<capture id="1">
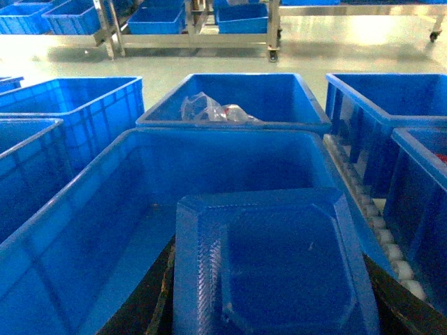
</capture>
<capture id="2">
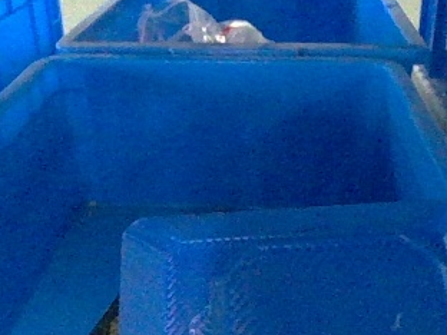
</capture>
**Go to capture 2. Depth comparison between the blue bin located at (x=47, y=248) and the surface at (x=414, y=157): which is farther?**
blue bin located at (x=47, y=248)

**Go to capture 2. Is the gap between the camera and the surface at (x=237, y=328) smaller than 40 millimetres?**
Nope.

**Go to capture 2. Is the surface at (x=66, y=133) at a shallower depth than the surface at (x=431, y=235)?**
Nope.

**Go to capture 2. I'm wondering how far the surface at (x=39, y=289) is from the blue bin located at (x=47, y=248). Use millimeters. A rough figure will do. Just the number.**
41

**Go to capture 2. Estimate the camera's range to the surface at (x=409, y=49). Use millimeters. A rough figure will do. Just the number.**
527

